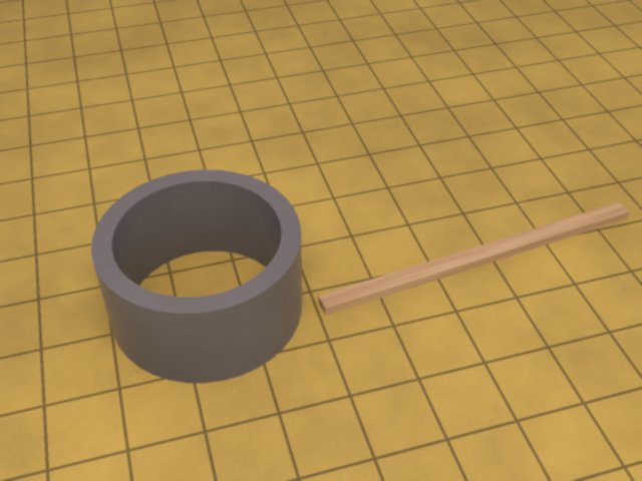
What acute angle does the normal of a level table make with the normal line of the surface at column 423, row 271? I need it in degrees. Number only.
2
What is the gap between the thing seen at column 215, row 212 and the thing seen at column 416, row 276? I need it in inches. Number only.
0.3
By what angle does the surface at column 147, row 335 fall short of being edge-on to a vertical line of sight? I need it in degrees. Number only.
0
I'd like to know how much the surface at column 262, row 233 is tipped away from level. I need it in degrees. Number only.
90
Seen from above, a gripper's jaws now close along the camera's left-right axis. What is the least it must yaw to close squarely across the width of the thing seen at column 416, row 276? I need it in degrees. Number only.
67
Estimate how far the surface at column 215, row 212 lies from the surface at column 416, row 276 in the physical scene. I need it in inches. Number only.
4.2
